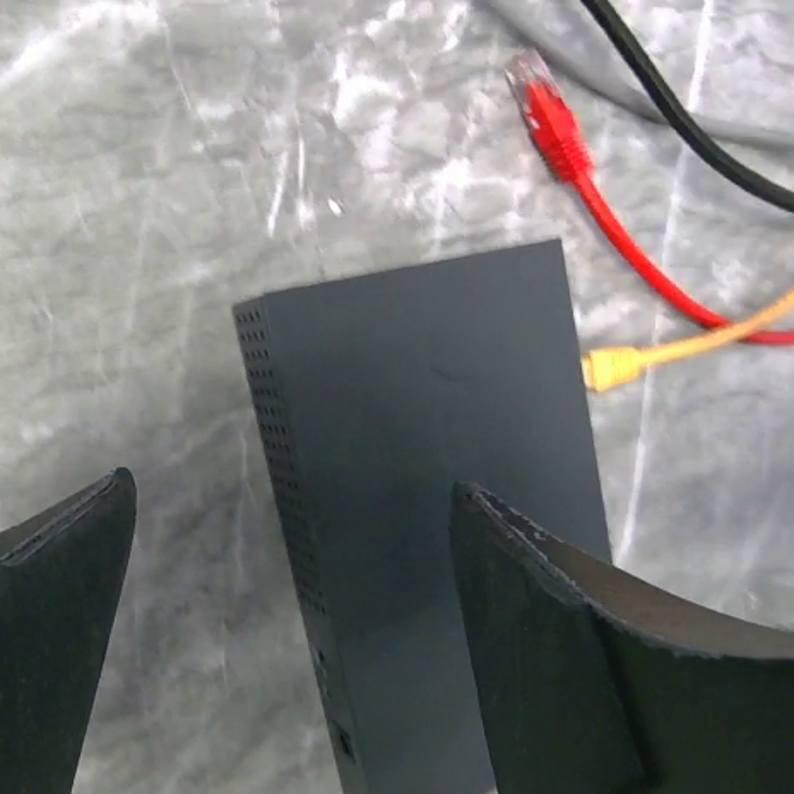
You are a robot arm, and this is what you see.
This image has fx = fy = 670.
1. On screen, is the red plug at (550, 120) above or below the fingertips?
above
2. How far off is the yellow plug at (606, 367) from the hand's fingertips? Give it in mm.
131
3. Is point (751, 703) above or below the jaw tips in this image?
below
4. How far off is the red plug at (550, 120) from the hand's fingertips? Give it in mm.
156
